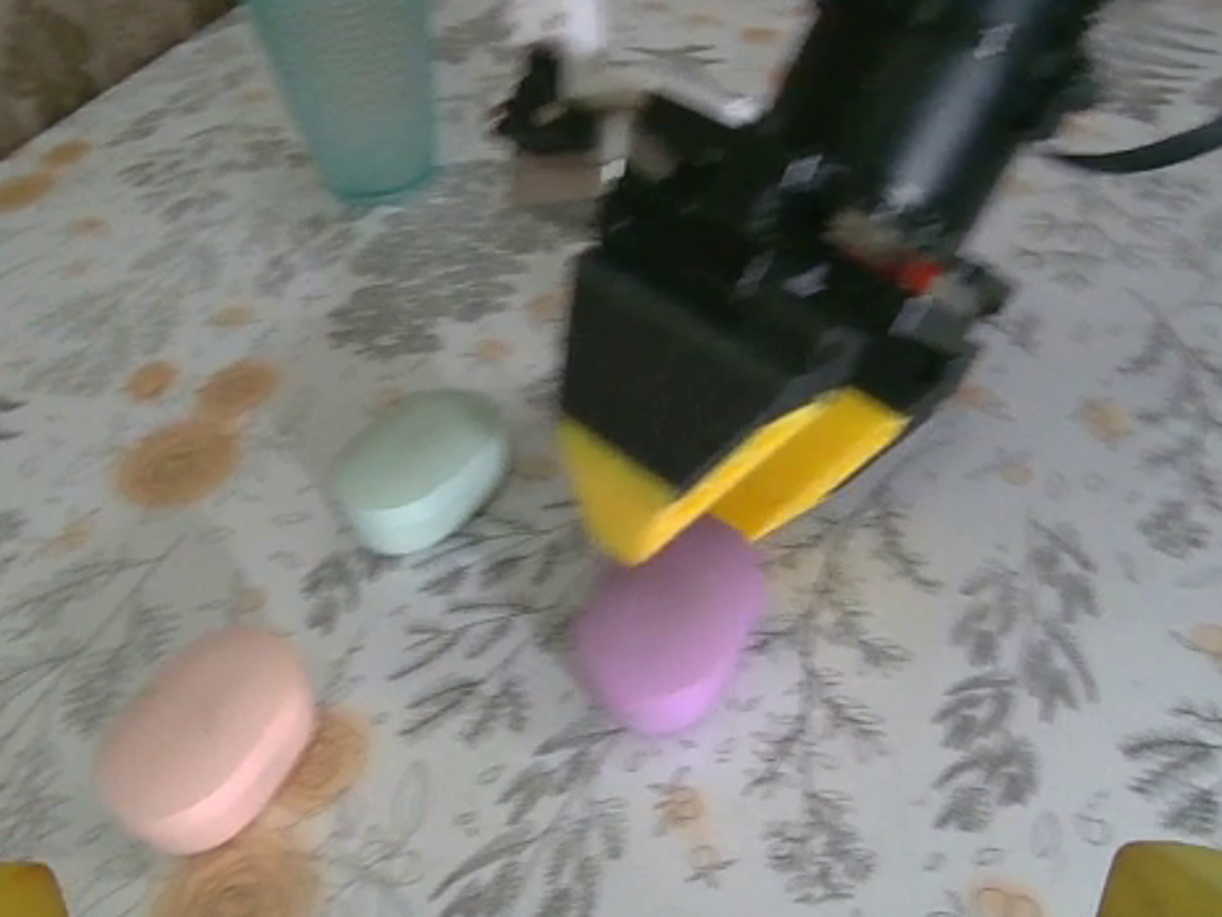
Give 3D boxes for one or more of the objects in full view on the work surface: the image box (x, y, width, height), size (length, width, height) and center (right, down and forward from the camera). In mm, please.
pink soap bar: [97, 627, 219, 227], [56, 39, 27], [-99, 75, 253] mm

